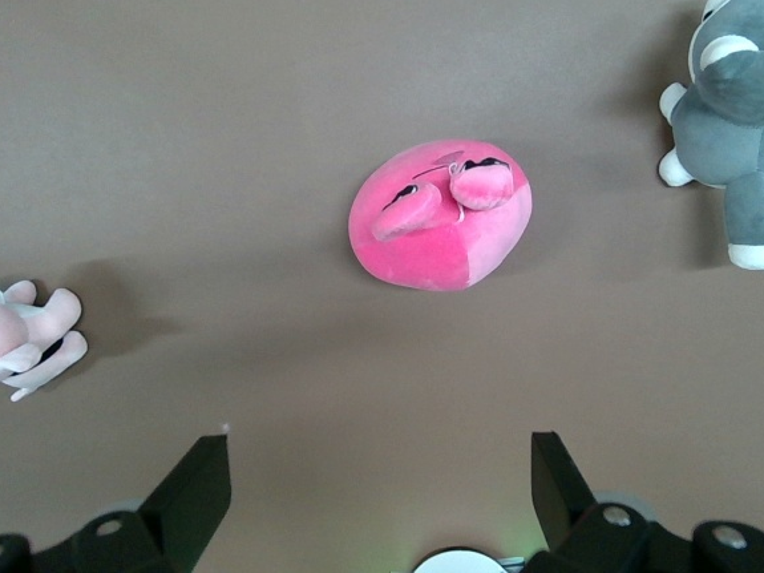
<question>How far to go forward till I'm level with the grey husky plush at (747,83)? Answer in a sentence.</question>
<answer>The along-axis distance from the fingertips to the grey husky plush at (747,83) works out to 283mm.</answer>
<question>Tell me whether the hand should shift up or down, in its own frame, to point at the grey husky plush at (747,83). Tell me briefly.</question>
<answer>Shift up.</answer>
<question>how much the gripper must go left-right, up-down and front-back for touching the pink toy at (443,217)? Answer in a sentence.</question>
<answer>The arm brings its fingertips to the pink toy at (443,217) by translating the gripper 38mm to the right, 60mm up and 286mm forward.</answer>
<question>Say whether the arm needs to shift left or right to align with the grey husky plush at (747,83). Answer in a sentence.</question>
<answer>To grasp the grey husky plush at (747,83), the jaws have to slide right.</answer>
